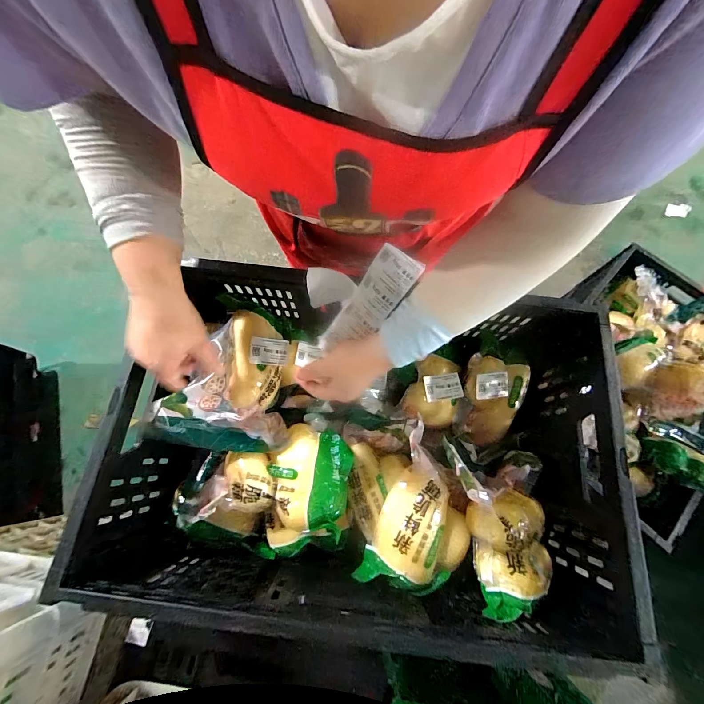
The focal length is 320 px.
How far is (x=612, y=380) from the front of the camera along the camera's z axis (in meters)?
0.390

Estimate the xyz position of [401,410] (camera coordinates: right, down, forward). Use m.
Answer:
(0.080, 0.094, 0.514)

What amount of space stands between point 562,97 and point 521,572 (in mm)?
464

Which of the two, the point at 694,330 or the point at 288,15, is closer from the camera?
the point at 288,15

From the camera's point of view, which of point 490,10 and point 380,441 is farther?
point 380,441

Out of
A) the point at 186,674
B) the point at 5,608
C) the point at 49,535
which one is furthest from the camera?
the point at 49,535

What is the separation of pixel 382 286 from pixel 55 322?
4.948ft

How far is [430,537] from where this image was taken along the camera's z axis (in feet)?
1.334

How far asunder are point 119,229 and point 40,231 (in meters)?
1.876

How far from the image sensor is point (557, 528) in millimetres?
456

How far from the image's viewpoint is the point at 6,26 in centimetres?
18.7

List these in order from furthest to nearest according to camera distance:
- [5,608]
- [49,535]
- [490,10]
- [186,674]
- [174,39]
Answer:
[49,535] > [186,674] > [5,608] > [174,39] > [490,10]

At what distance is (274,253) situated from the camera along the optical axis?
1448 mm

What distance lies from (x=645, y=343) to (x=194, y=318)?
0.861 meters

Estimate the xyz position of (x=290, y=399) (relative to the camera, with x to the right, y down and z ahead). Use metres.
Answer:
(-0.100, 0.078, 0.520)

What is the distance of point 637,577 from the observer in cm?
32.9

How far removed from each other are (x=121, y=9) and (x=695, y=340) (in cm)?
114.3

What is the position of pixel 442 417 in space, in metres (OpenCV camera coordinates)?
(0.145, 0.105, 0.513)

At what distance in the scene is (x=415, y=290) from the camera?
361mm

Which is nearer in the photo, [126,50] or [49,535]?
[126,50]

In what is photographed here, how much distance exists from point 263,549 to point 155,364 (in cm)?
32.2

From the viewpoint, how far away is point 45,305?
1304 millimetres

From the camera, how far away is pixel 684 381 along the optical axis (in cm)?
60.8
